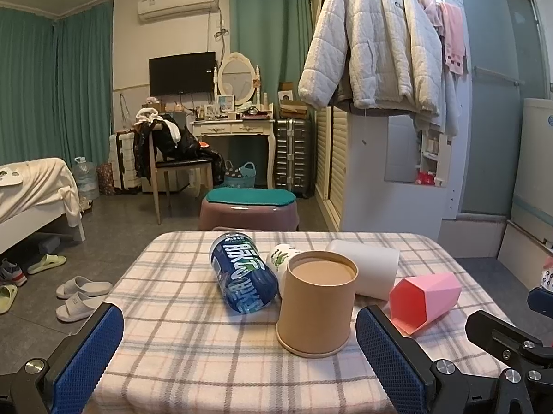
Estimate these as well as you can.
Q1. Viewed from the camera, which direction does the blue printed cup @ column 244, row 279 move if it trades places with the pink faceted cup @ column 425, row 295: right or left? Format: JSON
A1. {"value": "right"}

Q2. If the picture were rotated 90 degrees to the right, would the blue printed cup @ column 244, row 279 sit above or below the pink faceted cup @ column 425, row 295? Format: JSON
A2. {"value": "above"}

